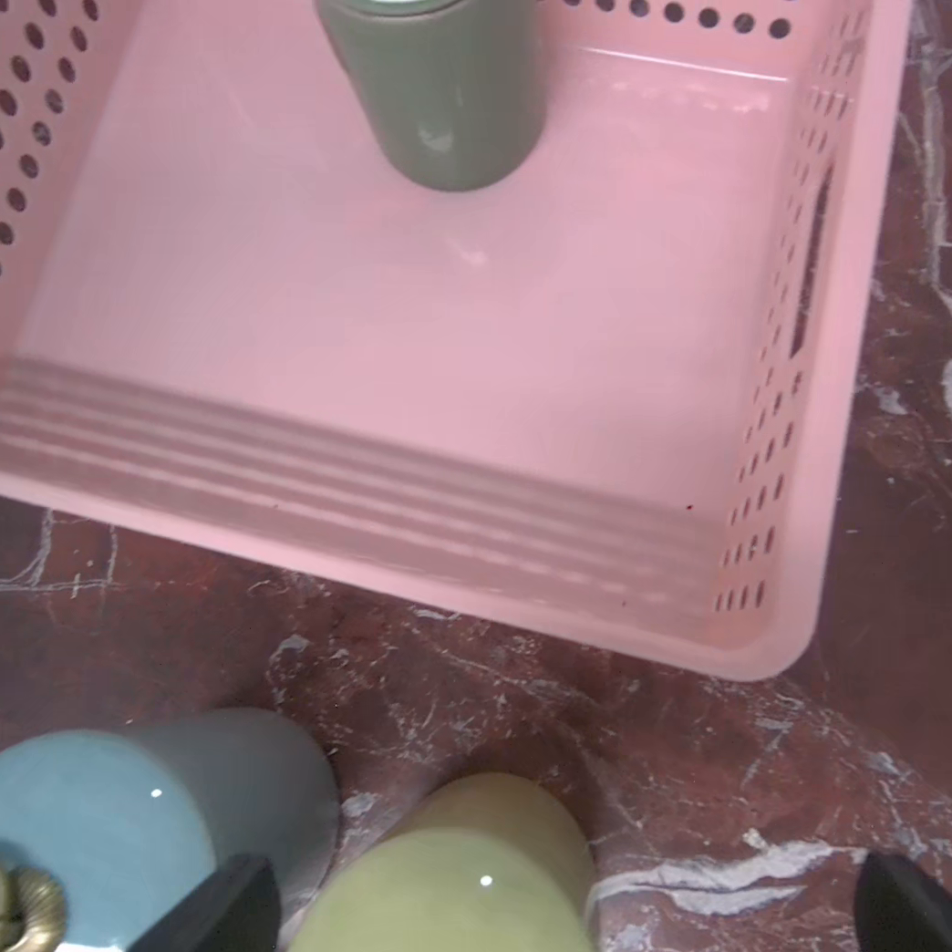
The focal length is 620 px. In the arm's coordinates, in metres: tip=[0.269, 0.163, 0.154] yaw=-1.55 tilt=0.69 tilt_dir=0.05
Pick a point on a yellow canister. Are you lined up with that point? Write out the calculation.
Yellow canister: at (442, 943)
Going straight down, the gripper lands at: (576, 767)
Error right in the picture ≈ -0.030 m
Error up in the picture ≈ -0.025 m
Picture right, in the arm's axes = (cos(yaw), sin(yaw)) = (cos(-1.55), sin(-1.55)) = (0.021, -1.000)
Picture up, in the arm's axes = (-sin(yaw), cos(yaw)) = (1.000, 0.021)
Move = error right × picture right + error up × picture up = -0.030 × (0.021, -1.000) + (-0.025) × (1.000, 0.021) = (-0.026, 0.029) m
Goal = tip + move = (0.269, 0.163) + (-0.026, 0.029) = (0.243, 0.192) m
Length of the move = √((-0.026)² + 0.029²) = 0.039 m
Lined up (within 0.02 m)? 0.039 ≥ 0.02, so no
